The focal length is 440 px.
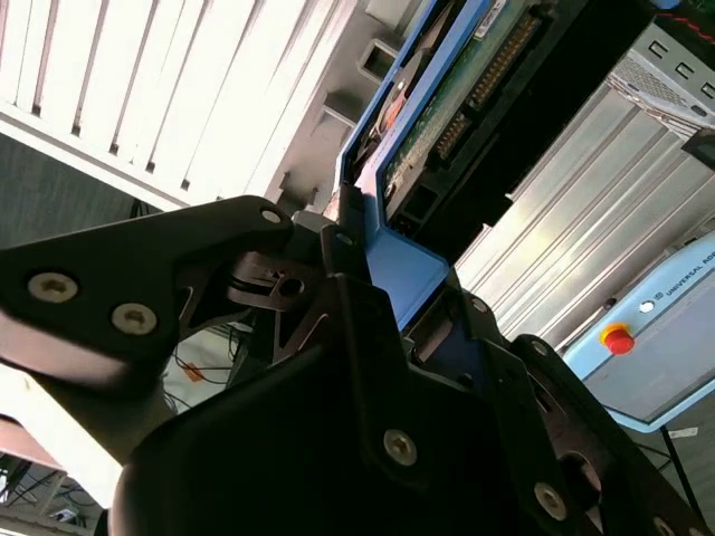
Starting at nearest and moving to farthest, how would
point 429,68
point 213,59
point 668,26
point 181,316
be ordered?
1. point 181,316
2. point 429,68
3. point 668,26
4. point 213,59

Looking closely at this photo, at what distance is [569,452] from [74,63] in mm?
507

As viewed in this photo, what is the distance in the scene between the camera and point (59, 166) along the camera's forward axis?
4.236 ft

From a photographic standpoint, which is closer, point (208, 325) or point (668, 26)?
point (208, 325)

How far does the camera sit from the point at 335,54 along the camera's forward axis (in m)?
0.406

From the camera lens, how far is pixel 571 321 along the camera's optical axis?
57.1 cm

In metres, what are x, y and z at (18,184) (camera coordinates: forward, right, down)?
(1.334, -1.030, -0.246)

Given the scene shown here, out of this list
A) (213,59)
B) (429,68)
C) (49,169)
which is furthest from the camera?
(49,169)

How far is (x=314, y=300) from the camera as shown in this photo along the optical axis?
11.3cm

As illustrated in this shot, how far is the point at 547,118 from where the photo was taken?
11.4 cm

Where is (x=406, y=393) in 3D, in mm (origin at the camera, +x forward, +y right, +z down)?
(76, 9, 22)

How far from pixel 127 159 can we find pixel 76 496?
240.3 centimetres

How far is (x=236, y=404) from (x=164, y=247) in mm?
35

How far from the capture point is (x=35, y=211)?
1384 millimetres

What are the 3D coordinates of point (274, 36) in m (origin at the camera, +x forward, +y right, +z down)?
(0.401, -0.075, -0.209)

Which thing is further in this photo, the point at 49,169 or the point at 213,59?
the point at 49,169

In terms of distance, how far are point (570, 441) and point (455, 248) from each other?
59mm

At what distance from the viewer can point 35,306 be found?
6.3 cm

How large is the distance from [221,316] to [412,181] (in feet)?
0.213

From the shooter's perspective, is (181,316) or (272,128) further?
(272,128)

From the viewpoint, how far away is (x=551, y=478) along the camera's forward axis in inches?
2.96

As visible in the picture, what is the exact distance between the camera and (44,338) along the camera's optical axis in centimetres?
6.1

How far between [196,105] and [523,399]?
0.438 meters
